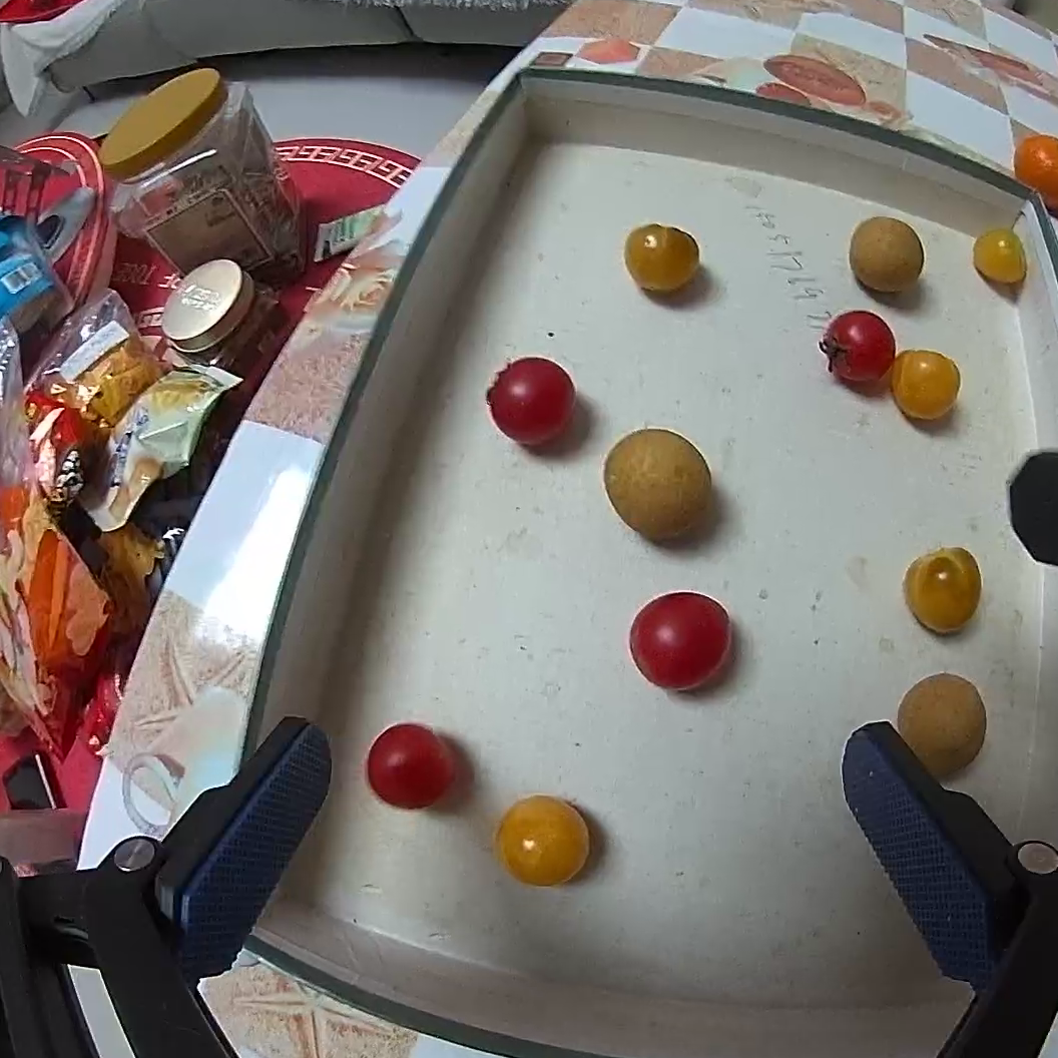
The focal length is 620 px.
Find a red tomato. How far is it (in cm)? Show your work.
Position in the image: (677, 637)
Edges: (628, 642), (733, 642)
Apparent size = 733 - 628 = 105 px
Real size ~ 2.4 cm
Distance from the camera = focal length * real size / apparent size = 620 * 2.4 / 105 = 14.2 cm
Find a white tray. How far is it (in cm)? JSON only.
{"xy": [416, 280], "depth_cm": 16.0}
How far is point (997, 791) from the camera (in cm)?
13.9
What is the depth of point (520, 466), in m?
0.169
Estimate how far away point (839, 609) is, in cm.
15.5
